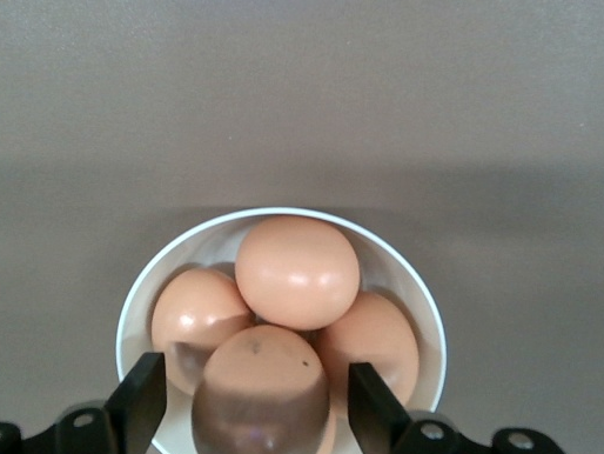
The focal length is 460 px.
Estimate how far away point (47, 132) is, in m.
0.19
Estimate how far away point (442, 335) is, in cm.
15.7
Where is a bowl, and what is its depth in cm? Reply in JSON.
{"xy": [210, 242], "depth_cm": 17.6}
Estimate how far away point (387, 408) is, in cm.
11.8
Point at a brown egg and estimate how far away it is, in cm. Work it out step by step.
Position in the image: (260, 409)
Edges: (193, 406), (328, 406)
Apparent size = 328 - 193 = 135 px
Actual size ≈ 4.1 cm
Distance from the camera = focal length × actual size / apparent size = 460 × 4.1 / 135 = 14.0 cm
